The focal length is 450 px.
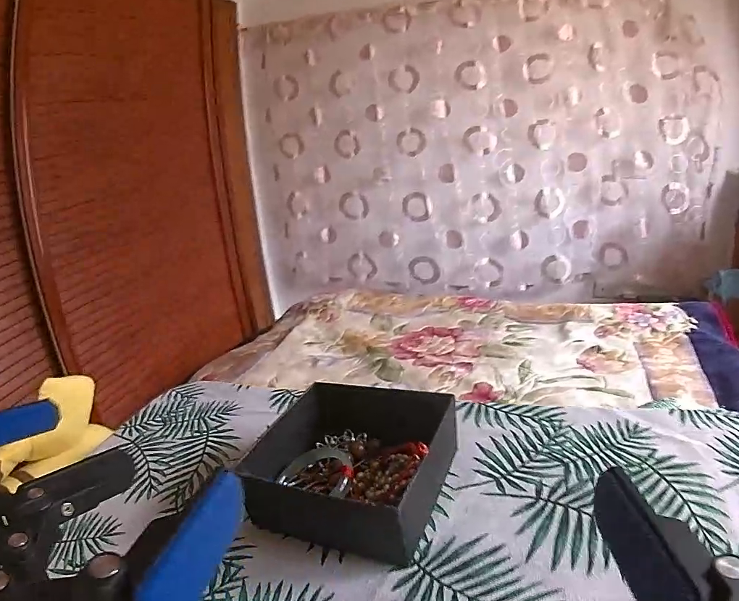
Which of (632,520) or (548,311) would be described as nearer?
(632,520)

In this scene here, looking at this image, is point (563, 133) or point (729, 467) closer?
point (729, 467)

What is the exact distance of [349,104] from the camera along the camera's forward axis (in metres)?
2.095

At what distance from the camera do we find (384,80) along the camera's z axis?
1.997m

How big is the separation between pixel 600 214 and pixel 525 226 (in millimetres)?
370

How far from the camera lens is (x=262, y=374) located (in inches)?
42.98

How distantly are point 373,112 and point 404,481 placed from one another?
6.786 feet

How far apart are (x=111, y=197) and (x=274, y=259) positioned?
1.544 meters

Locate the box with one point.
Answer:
(348, 514)

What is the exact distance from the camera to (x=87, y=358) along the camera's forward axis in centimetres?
89.0

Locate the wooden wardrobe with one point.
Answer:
(22,188)

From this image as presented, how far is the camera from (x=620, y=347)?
1.058 meters

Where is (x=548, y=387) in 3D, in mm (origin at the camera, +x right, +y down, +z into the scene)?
(398, 190, 927)

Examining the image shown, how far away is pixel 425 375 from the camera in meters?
1.058

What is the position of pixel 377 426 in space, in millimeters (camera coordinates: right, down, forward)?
(6, 105, 362)

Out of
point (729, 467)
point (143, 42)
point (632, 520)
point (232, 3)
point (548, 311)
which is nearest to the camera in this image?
point (632, 520)

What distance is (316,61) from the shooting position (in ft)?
6.787

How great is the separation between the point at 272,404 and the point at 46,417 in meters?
0.291

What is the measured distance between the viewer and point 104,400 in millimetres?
929
